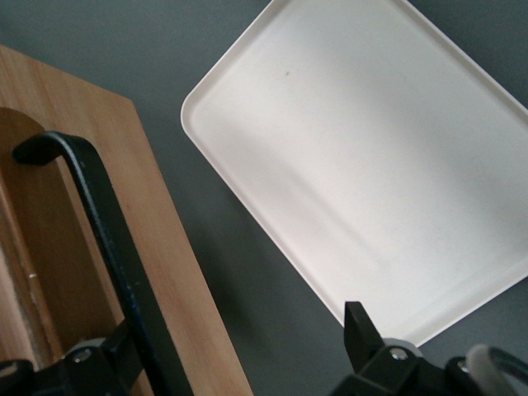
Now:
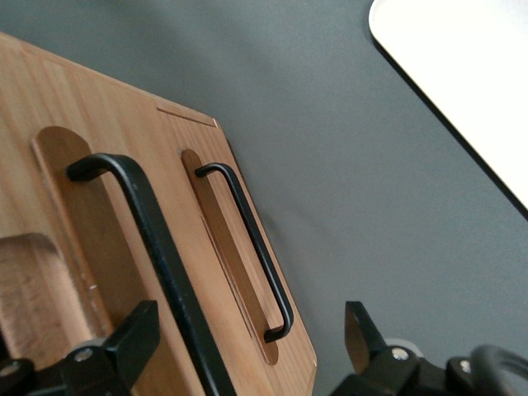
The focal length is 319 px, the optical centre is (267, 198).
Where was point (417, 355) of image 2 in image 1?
on the gripper
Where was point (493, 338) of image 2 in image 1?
out of view
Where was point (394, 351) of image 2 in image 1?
on the gripper
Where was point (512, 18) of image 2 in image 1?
[291, 118]
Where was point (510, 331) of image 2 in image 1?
out of view
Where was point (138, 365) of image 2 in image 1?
on the gripper
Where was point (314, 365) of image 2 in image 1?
out of view
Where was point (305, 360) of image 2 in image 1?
out of view
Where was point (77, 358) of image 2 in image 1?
on the gripper
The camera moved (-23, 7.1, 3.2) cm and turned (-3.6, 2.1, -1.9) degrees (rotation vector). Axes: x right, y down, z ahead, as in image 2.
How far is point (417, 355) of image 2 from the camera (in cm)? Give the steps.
Same point in image 1: it moves with the camera, so can't triangulate
Estimated depth ≈ 9.6 cm
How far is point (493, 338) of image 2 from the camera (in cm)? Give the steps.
Same point in image 1: out of view, so can't triangulate
Estimated depth ≈ 35.1 cm
